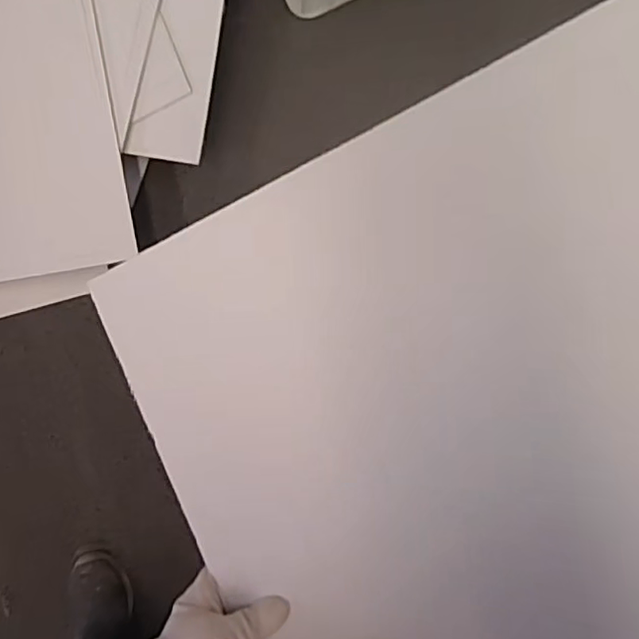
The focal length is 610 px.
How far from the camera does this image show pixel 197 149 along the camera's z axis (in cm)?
76.1

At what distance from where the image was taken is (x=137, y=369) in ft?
1.471

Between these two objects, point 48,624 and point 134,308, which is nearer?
point 134,308

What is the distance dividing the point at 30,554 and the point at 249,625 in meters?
0.618

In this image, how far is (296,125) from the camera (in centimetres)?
88.1

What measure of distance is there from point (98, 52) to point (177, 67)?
0.112 m

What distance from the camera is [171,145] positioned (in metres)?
0.766

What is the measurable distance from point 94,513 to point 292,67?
2.348 feet

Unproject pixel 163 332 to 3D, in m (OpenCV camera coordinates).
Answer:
(-0.117, 0.010, 0.443)

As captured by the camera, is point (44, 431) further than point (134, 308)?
Yes

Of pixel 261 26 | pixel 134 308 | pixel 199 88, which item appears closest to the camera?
pixel 134 308

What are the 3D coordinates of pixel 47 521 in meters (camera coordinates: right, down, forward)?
(-0.412, 0.305, 0.882)

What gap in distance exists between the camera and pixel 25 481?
870 millimetres

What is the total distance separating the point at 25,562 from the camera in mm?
891

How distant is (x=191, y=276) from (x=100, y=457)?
1.866ft

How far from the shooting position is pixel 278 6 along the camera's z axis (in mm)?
826

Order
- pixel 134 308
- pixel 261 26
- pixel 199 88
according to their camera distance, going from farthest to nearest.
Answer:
1. pixel 261 26
2. pixel 199 88
3. pixel 134 308

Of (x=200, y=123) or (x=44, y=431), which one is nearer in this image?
(x=200, y=123)

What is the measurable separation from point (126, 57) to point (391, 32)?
0.371m

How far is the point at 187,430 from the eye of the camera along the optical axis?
0.458 metres

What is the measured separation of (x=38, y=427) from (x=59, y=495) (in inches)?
4.22

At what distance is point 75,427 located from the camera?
0.875 m

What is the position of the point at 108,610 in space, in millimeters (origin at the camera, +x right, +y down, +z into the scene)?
(-318, 436, 889)
